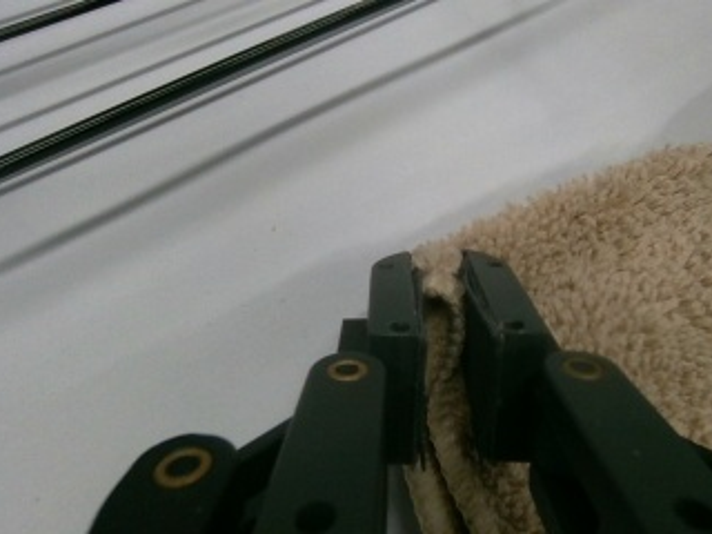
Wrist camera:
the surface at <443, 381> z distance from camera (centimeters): 8.7
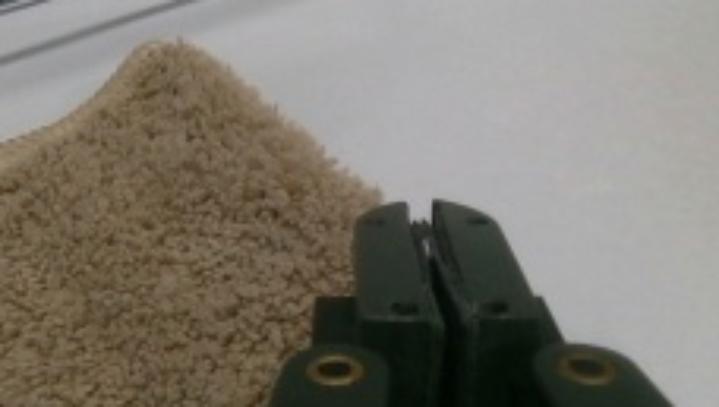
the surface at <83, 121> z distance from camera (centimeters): 17.7
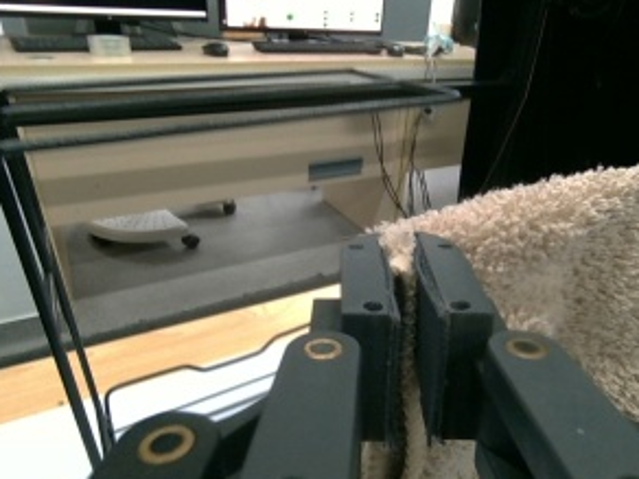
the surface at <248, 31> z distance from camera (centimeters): 162.4
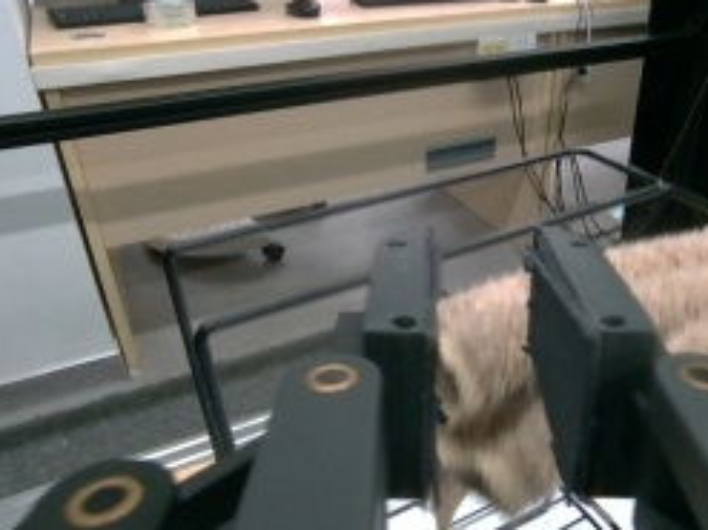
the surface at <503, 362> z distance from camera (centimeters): 13.6
